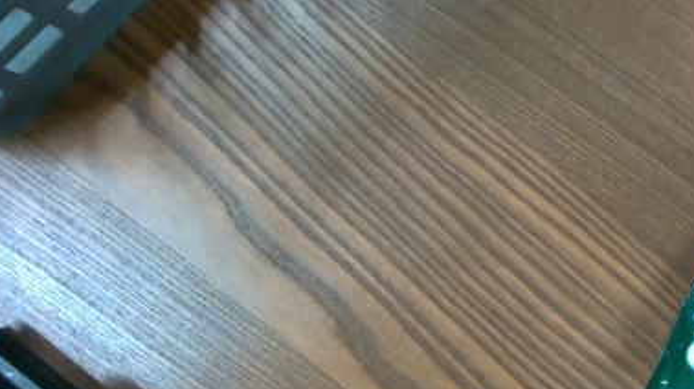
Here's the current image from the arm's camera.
Query: What's the depth to the surface at x=386, y=375?
Result: 11.6 inches.
Query: Find the distance between the surface at x=386, y=375 and the surface at x=63, y=178.
Result: 7.6 inches.
Query: In this picture, how far from the camera is the surface at x=428, y=255?
Result: 11.6 inches.
Query: What's the camera depth reading for the surface at x=375, y=255?
Result: 11.8 inches.
Query: Measure the straight-line distance from the surface at x=375, y=255 to the surface at x=428, y=255.
Result: 1.1 inches.
